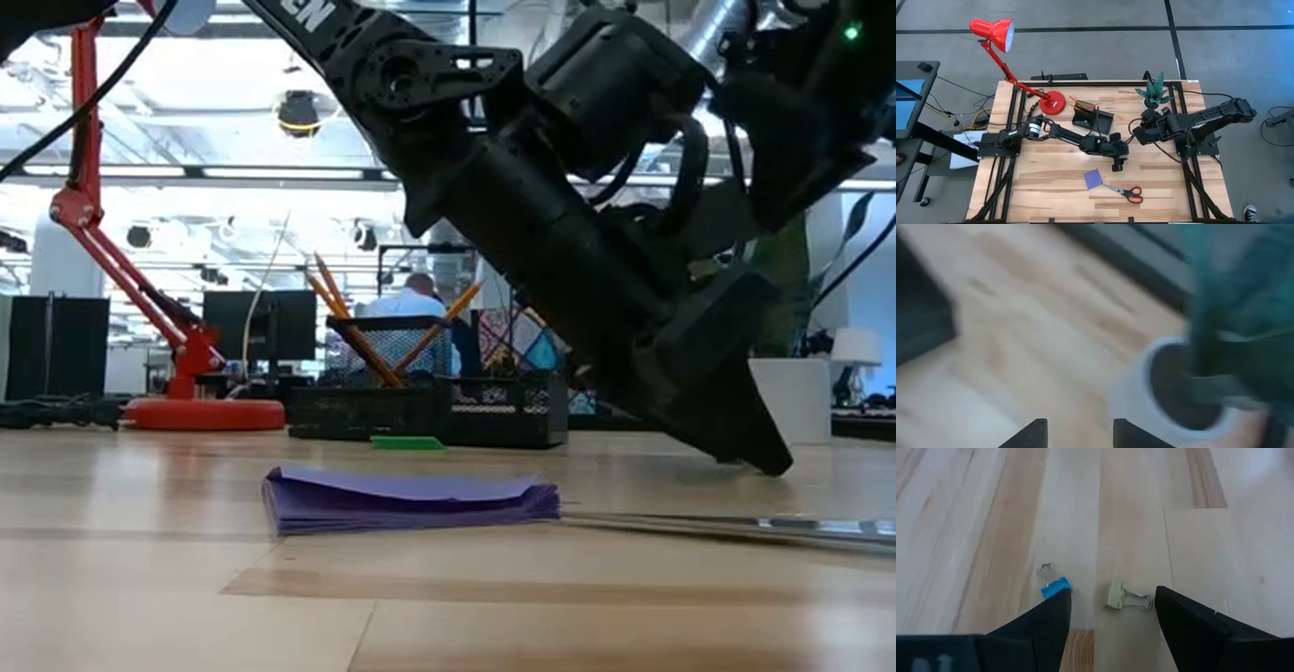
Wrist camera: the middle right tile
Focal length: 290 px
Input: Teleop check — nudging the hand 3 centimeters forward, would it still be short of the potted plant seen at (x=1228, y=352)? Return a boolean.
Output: true
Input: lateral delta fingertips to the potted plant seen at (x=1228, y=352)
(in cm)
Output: right by 7.8 centimeters
